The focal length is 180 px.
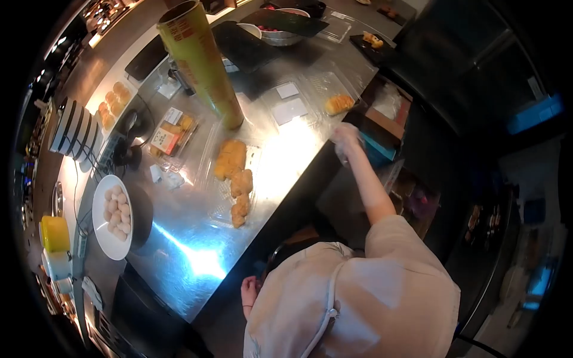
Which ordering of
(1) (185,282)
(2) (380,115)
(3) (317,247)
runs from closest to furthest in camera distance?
(3) (317,247), (1) (185,282), (2) (380,115)

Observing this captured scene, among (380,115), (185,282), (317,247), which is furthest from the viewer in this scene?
(380,115)

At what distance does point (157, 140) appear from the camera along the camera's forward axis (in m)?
0.541

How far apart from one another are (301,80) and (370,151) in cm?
92.1

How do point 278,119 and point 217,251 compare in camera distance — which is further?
point 278,119

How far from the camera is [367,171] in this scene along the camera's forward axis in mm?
428

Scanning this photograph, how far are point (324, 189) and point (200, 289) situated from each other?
1.150m

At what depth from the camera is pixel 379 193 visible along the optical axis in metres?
0.400

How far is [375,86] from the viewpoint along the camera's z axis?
109.0 cm

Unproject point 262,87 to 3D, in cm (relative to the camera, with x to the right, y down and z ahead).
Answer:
(-11.8, -35.3, 63.7)

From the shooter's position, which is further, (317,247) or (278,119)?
(278,119)

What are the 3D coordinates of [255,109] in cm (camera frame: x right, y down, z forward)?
(-14.0, -25.5, 63.1)

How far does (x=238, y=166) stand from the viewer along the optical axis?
1.844ft

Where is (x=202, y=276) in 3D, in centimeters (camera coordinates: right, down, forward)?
(-32.0, 34.2, 52.5)

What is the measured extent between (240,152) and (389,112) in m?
1.040

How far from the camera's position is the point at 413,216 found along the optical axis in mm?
1133

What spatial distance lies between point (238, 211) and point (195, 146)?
12.01 inches

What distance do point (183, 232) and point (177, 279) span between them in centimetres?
19.8

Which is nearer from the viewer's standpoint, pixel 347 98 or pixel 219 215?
pixel 219 215

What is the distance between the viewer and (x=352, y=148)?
45.4 cm

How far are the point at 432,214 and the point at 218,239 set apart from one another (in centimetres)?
141.5

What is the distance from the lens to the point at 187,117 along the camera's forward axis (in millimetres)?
573

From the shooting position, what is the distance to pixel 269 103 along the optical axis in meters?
0.637
